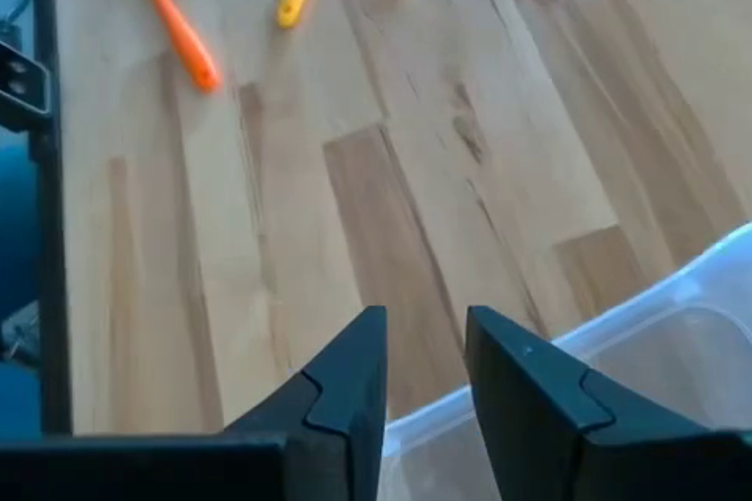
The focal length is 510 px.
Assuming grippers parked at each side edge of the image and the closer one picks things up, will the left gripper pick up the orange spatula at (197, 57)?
yes
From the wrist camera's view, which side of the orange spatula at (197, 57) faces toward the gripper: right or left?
right
